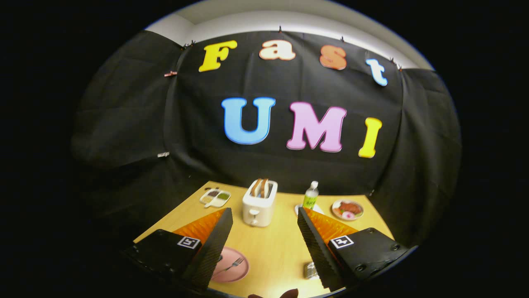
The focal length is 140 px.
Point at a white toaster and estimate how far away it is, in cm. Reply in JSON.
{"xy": [258, 206], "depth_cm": 51.1}
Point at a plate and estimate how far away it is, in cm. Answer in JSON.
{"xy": [344, 214], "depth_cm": 62.2}
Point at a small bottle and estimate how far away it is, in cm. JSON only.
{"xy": [311, 193], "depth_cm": 63.2}
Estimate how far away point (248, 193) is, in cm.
58.8
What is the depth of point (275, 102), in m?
0.77
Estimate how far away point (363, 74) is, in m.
0.62
